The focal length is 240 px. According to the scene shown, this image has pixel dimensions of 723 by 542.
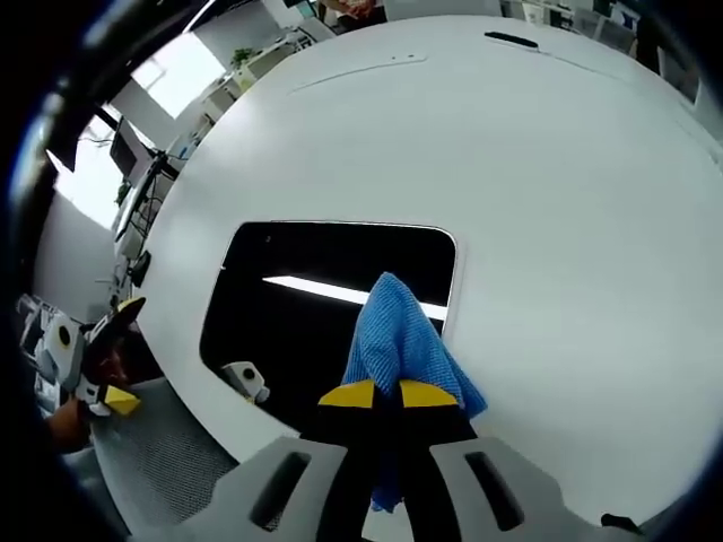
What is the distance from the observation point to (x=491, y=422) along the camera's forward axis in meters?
0.104

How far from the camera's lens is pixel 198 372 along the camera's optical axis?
195 mm

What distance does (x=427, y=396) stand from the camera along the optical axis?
84 mm

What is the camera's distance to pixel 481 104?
0.633 feet

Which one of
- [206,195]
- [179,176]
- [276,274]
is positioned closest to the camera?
[276,274]

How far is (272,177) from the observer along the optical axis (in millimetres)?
255

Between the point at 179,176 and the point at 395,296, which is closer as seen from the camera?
the point at 395,296

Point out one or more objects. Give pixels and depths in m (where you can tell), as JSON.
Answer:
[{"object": "white table", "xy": [542, 204], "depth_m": 0.136}, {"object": "dark mirror", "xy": [305, 316]}, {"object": "blue cloth", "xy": [398, 339], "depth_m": 0.108}]

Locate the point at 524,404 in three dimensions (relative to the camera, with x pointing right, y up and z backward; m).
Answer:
(0.088, -0.076, -0.101)

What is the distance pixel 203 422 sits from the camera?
0.171 m

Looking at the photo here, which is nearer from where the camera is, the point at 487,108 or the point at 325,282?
the point at 325,282

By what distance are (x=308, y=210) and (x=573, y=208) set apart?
0.223m

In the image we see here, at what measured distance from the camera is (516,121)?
0.171 m

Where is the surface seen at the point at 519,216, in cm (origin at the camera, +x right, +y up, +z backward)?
(10.2, 4.0, -14.0)

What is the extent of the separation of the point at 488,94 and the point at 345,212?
0.229 meters

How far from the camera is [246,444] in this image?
0.148 meters

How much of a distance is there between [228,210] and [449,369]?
0.313 m

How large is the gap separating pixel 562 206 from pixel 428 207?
10.6 cm
